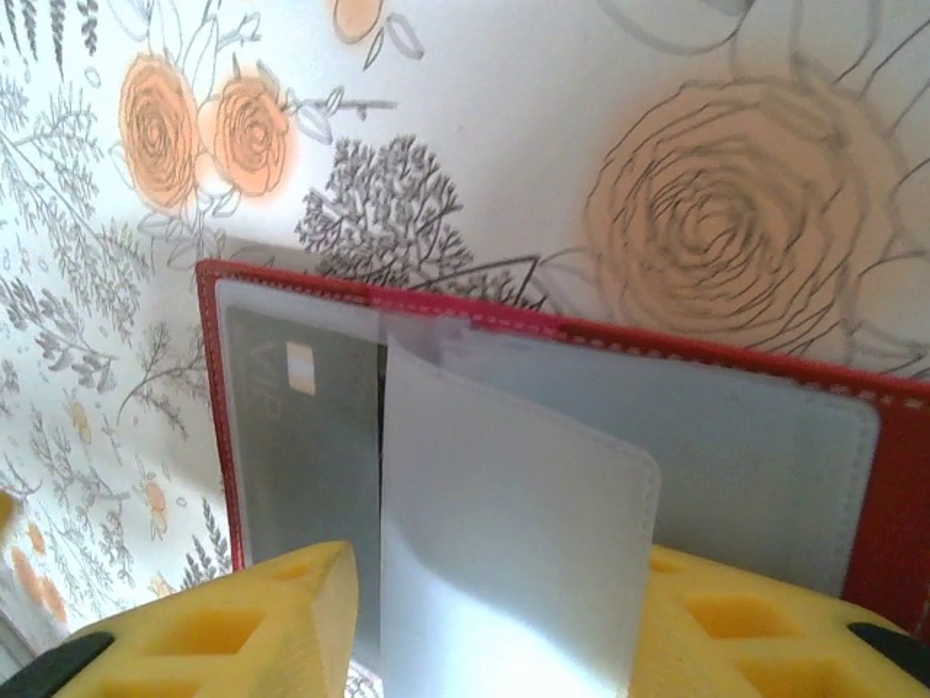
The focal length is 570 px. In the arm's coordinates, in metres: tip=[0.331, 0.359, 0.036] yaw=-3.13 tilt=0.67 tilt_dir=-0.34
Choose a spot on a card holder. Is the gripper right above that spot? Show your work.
Card holder: at (887, 496)
Spot straight below the gripper: (537, 514)
Error right in the image ≈ 0.052 m
Error up in the image ≈ 0.021 m
Image right, in the arm's axes = (cos(yaw), sin(yaw)) = (cos(-3.13), sin(-3.13)) = (-1.000, -0.012)
Image up, in the arm's axes = (-sin(yaw), cos(yaw)) = (0.012, -1.000)
Move = error right × image right + error up × image up = 0.052 × (-1.000, -0.012) + 0.021 × (0.012, -1.000) = (-0.052, -0.022) m
New position = tip + move = (0.331, 0.359) + (-0.052, -0.022) = (0.279, 0.337) m
Length of the move = √((-0.052)² + (-0.022)²) = 0.056 m
Lined up (within 0.02 m)? 0.056 ≥ 0.02, so no
